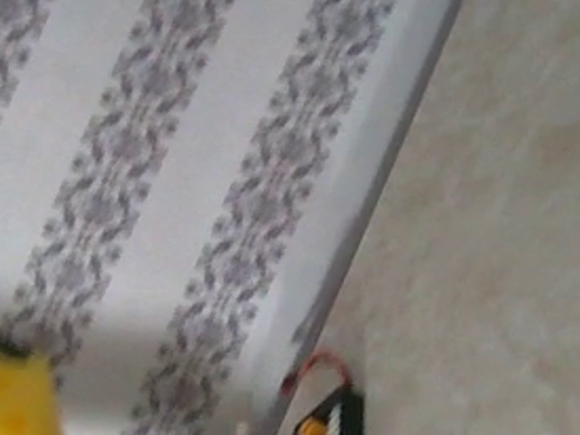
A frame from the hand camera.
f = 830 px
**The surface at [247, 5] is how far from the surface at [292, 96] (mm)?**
86 mm.

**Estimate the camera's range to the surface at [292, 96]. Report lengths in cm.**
73.8 cm.

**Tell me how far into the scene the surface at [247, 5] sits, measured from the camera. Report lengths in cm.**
72.1 cm.

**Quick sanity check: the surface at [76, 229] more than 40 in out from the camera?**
No.

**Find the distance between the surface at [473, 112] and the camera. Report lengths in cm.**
60.9 cm.

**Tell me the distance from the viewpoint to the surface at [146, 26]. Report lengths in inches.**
27.4 in.

